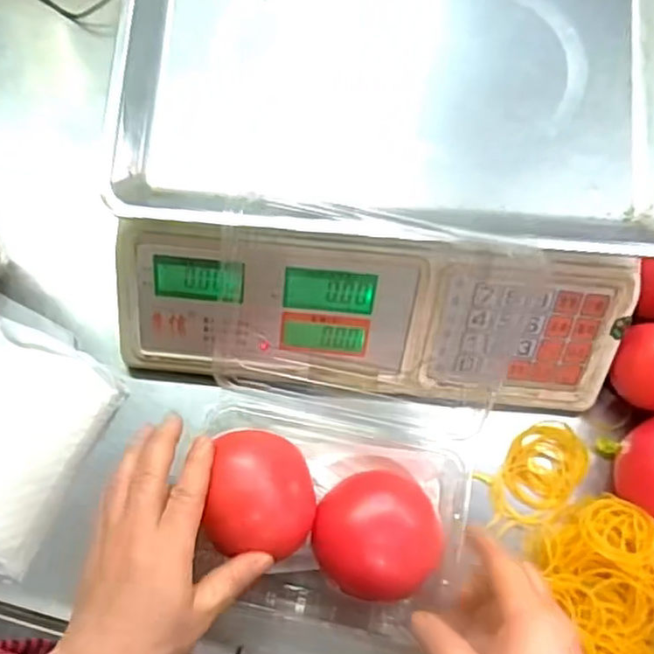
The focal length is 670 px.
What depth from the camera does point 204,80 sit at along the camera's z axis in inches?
17.38

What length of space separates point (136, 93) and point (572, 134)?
10.36 inches

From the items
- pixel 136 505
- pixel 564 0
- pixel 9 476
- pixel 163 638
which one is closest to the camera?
pixel 163 638

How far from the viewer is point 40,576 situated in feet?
1.415

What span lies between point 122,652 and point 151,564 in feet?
0.157

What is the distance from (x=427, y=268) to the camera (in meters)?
0.432

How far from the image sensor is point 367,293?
443mm

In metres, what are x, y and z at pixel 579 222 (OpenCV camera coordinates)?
(0.146, -0.057, 0.428)

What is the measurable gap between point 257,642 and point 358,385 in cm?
18.9

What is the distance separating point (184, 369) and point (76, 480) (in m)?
0.111

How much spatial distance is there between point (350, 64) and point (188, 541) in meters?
0.321

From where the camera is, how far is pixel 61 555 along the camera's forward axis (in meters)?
0.440

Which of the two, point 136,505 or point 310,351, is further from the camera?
point 310,351

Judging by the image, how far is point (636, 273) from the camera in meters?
0.440

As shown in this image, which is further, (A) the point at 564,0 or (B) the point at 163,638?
(A) the point at 564,0

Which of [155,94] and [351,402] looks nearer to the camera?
[155,94]

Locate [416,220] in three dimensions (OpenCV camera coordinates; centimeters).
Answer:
(5.1, -5.9, 42.2)

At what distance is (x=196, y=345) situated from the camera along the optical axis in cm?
46.0

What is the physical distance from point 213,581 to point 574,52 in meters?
0.388

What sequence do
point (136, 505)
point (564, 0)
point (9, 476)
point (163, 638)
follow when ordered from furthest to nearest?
point (564, 0), point (9, 476), point (136, 505), point (163, 638)

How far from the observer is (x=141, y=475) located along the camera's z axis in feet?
1.229

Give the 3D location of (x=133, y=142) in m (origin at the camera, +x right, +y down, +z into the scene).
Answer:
(-0.116, -0.105, 0.410)

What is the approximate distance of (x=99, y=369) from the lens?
1.497 ft
